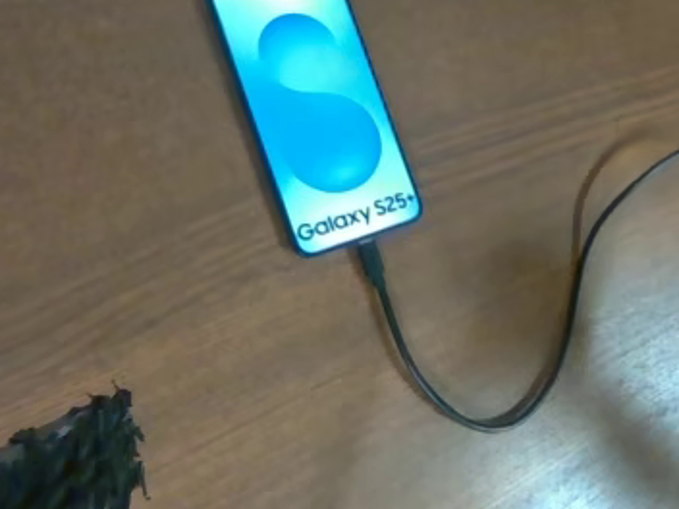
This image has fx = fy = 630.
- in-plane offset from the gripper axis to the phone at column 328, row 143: left: 2.3 inches, down: 1.5 inches
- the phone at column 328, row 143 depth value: 13.5 inches
